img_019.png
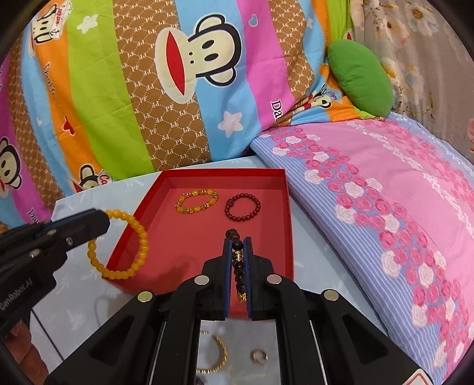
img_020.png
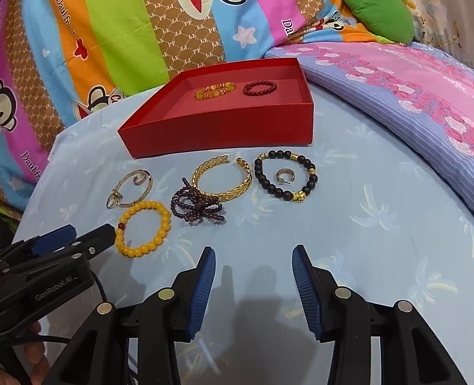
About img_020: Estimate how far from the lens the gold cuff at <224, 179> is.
8 inches
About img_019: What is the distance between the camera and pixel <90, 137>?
12 inches
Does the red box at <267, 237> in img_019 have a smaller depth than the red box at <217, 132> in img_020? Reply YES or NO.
NO
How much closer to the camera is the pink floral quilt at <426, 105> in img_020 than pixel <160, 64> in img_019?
3 inches
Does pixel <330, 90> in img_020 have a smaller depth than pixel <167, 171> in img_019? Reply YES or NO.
YES
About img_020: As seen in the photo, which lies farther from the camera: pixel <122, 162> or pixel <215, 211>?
pixel <122, 162>
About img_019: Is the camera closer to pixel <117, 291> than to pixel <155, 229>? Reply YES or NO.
YES
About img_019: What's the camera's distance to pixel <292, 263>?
7 inches
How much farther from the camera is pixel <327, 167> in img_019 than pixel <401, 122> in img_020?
5 inches
